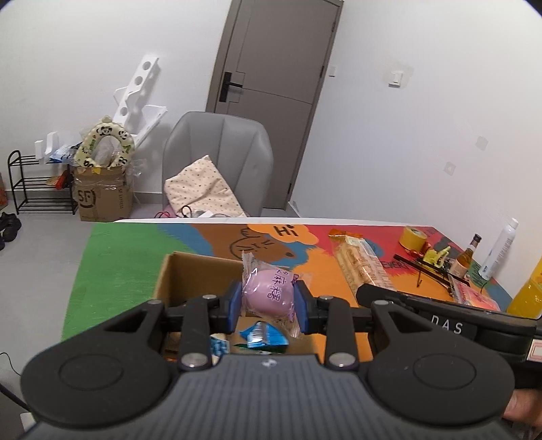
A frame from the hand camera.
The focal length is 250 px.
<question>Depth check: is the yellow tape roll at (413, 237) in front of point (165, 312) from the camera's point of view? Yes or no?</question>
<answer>no</answer>
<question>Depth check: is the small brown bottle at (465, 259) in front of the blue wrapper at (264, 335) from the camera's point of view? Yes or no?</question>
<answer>no</answer>
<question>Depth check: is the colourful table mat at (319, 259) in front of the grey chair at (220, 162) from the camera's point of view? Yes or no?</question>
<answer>yes</answer>
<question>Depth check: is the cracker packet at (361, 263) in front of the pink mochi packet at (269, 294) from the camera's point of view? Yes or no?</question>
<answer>no</answer>
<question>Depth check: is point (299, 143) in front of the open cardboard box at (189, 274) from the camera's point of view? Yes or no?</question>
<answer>no</answer>
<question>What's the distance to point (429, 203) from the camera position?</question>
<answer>0.995 m</answer>
